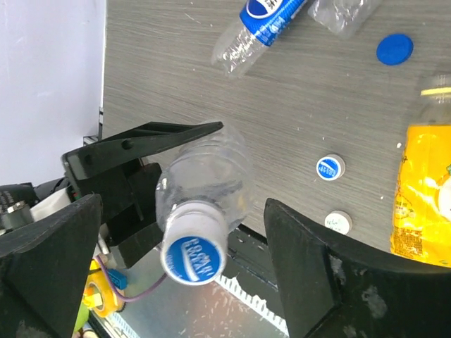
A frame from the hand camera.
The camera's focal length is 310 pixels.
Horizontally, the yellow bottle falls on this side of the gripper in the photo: right
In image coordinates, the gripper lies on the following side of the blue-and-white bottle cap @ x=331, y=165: left.
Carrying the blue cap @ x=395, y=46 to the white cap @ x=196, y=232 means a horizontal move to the left in the frame.
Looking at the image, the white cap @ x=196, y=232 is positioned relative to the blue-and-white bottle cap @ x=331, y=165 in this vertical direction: down.
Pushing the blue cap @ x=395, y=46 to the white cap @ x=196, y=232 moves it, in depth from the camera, closer
